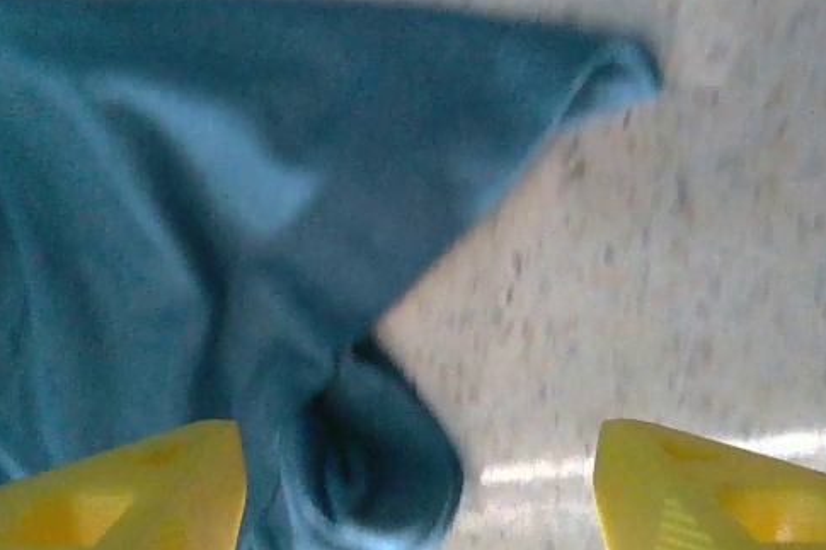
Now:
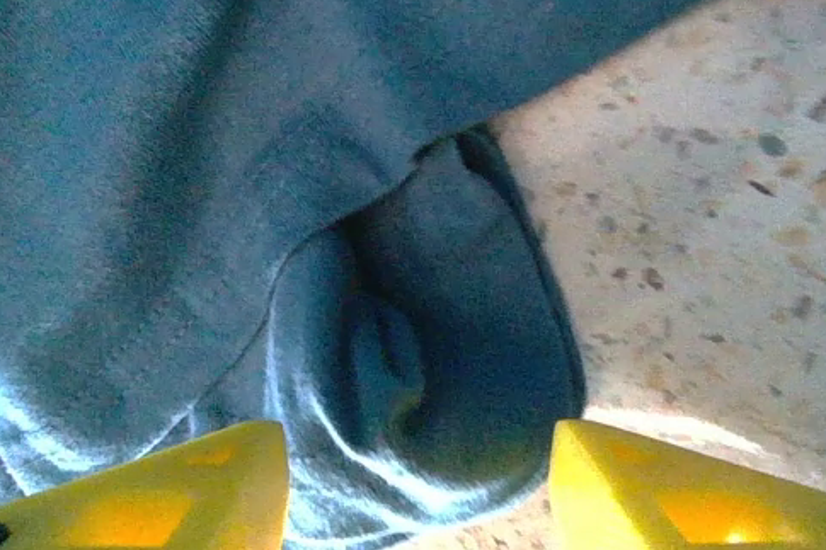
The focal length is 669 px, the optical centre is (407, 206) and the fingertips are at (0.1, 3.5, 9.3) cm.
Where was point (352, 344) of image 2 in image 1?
[325, 473]
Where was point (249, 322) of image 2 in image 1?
[274, 476]
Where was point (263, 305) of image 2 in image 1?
[279, 464]
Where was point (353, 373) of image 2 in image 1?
[326, 489]
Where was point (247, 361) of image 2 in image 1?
[276, 504]
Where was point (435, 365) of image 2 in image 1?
[374, 472]
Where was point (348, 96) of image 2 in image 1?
[290, 337]
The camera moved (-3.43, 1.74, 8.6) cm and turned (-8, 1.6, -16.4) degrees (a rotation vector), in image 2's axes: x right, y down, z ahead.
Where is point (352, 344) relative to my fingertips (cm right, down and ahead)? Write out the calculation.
Match in image 1: (325, 473)
Lens distortion: small
Without the rotation = (325, 473) rotated by (8, -1.6, 16.4) degrees = (253, 337)
Parallax in x = 253 − 352 = -99 px
Pixels from centre = 253 − 407 = -154 px
Depth = (focal length × move right − pixels from centre × move ahead) / parallax = (669 × (-3.43) − (-154) × 8.6) / (-99) = (-2294.67 − (-1324.4)) / (-99) = -970.27 / (-99) = 9.8 cm
Right of the camera = (x − centre x) × depth / focal length = (352 − 407) × 9.8 / 669 = -0.8 cm
Down from the camera = (y − centre y) × depth / focal length = (344 − 206) × 9.8 / 669 = 2.0 cm
From the fingertips = (right, down, depth) − fingertips = (-0.8, 2.0, 9.8) − (0.1, 3.5, 9.3) = (-0.9, -1.5, 0.5) cm
Is that point where the fingertips would close? maybe
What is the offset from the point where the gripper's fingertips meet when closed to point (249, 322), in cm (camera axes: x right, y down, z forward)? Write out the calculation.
Match in image 1: (274, 476)
Lens distortion: small
Without the rotation = (274, 476) rotated by (8, -1.6, 16.4) degrees = (205, 327)
Parallax in x = 205 − 249 = -44 px
Pixels from centre = 205 − 407 = -202 px
Depth = (focal length × move right − pixels from centre × move ahead) / parallax = (669 × (-3.43) − (-202) × 8.6) / (-44) = (-2294.67 − (-1737.2)) / (-44) = -557.47 / (-44) = 12.7 cm
Right of the camera = (x − centre x) × depth / focal length = (249 − 407) × 12.7 / 669 = -3.0 cm
Down from the camera = (y − centre y) × depth / focal length = (322 − 206) × 12.7 / 669 = 2.2 cm
From the fingertips = (right, down, depth) − fingertips = (-3.0, 2.2, 12.7) − (0.1, 3.5, 9.3) = (-3.1, -1.3, 3.4) cm
Is that point where the fingertips would close? no
